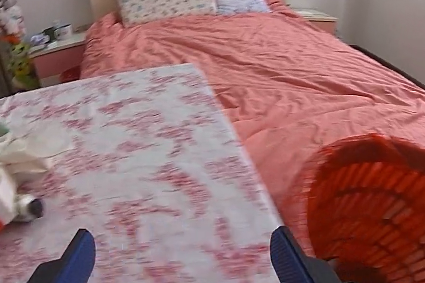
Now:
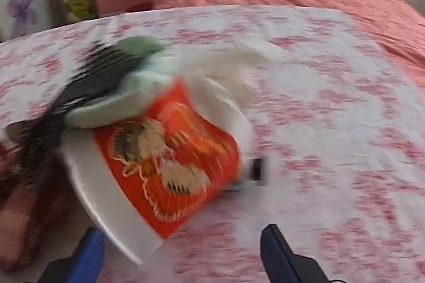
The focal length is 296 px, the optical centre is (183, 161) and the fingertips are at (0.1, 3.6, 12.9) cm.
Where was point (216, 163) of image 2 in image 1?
out of view
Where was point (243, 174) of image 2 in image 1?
[25, 208]
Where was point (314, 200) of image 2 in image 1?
[76, 223]
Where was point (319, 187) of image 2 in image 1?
[82, 215]
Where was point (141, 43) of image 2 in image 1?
out of view
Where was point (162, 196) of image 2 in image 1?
out of view
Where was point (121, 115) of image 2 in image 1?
out of view
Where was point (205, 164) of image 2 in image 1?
out of view
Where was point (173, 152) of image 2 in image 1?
out of view
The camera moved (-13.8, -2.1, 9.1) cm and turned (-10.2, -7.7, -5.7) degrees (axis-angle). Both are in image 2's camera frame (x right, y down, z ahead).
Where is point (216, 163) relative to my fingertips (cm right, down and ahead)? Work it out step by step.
In image 1: out of view, so can't triangulate
Estimated depth ≈ 12.8 cm
Right of the camera = (x - centre x) × depth / focal length = (216 - 183) × 12.8 / 296 = 1.4 cm
Down from the camera = (y - centre y) × depth / focal length = (163 - 161) × 12.8 / 296 = 0.1 cm
From the fingertips = (right, down, depth) - fingertips = (1.4, 0.1, 12.8) - (0.1, 3.6, 12.9) = (1.3, -3.5, -0.1) cm
Would closing now pinch that exact spot? no
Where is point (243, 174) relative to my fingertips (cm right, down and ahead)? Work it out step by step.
In image 1: (25, 208)
Lens distortion: too large to triangulate
Estimated depth ≈ 15.6 cm
Right of the camera = (x - centre x) × depth / focal length = (243 - 183) × 15.6 / 296 = 3.2 cm
Down from the camera = (y - centre y) × depth / focal length = (174 - 161) × 15.6 / 296 = 0.7 cm
From the fingertips = (right, down, depth) - fingertips = (3.2, 0.7, 15.6) - (0.1, 3.6, 12.9) = (3.1, -2.9, 2.7) cm
Would closing now pinch that exact spot? no
